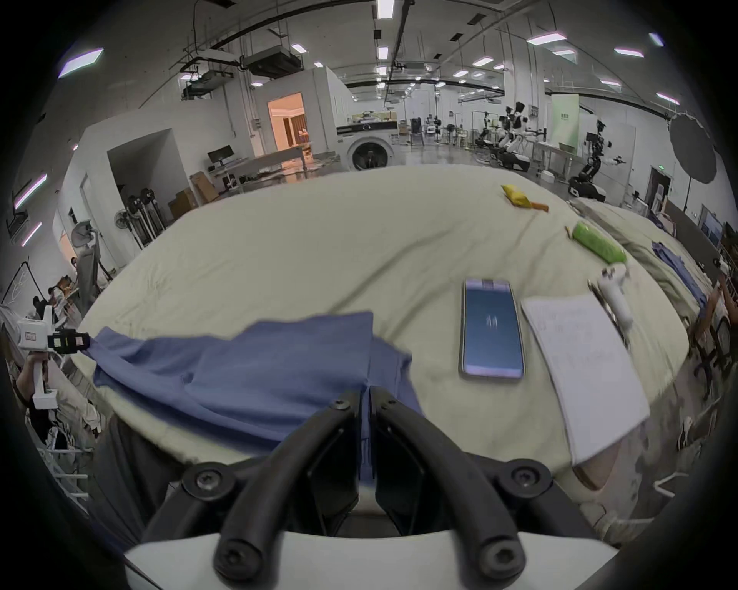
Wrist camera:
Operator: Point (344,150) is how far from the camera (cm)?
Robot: 182.6
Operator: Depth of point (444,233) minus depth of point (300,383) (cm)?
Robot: 25.6
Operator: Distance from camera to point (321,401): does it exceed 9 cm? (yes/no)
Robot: yes
